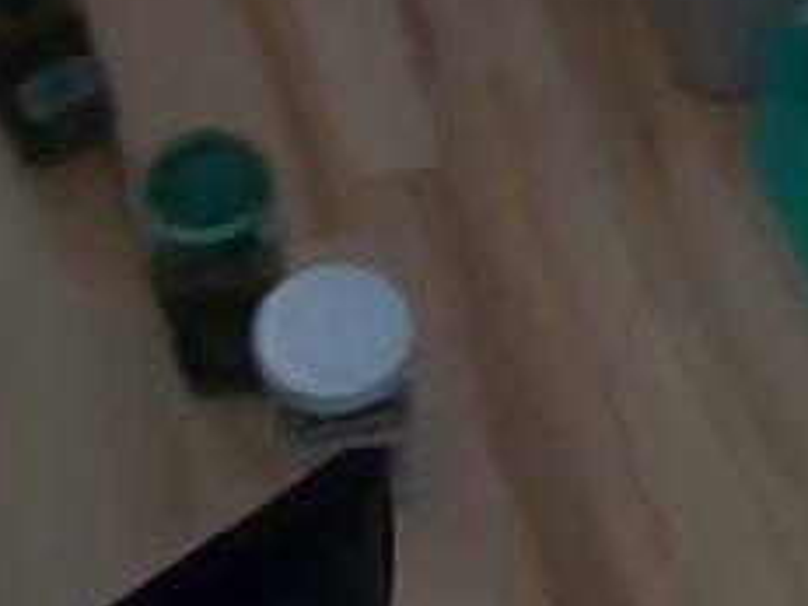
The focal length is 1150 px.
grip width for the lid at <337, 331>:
1.8 inches
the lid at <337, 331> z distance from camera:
13.3 inches
